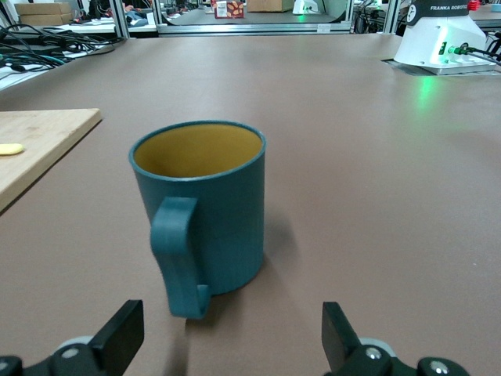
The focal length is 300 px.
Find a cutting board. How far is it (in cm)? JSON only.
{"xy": [48, 133], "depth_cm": 40.5}
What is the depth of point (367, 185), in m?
0.32
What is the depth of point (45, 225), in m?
0.27
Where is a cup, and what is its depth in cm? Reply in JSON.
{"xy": [206, 200], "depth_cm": 15.7}
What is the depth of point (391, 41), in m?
1.22
